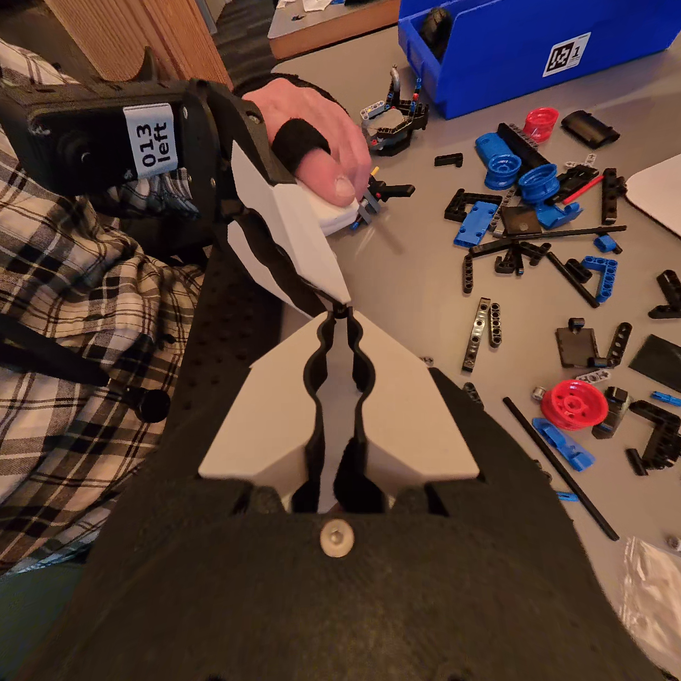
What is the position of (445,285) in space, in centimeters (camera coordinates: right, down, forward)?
(10.0, -5.3, 27.3)

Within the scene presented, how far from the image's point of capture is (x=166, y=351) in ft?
1.017

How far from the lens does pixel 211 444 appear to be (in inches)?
2.72

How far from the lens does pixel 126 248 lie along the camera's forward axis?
32.0cm

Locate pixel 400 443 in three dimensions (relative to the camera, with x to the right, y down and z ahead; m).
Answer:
(0.015, 0.025, 0.070)

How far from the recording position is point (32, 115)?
0.126 metres

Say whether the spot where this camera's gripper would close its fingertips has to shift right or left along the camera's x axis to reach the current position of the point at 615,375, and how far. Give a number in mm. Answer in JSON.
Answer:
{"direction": "right", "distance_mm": 199}

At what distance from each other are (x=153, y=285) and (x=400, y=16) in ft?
1.720

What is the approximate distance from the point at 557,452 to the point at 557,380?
53mm

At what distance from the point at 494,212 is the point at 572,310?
12.3 centimetres

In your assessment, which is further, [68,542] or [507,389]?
[68,542]

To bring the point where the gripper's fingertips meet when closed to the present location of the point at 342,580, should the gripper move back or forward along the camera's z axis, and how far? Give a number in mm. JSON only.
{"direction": "back", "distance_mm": 108}

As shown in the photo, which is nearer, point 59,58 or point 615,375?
point 615,375

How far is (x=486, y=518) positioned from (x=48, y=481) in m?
0.327

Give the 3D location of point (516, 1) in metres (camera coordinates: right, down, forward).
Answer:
(0.175, -0.337, 0.284)

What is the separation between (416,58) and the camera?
38.8cm

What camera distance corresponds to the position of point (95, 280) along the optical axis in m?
0.286

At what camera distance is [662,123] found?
11.75 inches

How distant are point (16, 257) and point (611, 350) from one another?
1.520 feet

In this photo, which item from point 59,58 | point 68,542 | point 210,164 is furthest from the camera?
point 59,58

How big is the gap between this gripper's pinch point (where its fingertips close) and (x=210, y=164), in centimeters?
11.9

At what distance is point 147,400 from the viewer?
0.914 feet

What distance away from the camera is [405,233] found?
0.313m

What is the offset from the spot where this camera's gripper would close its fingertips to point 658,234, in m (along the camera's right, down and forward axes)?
(0.274, -0.077, 0.094)

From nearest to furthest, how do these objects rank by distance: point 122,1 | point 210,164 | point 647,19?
point 210,164
point 647,19
point 122,1

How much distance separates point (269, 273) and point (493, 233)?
237 millimetres
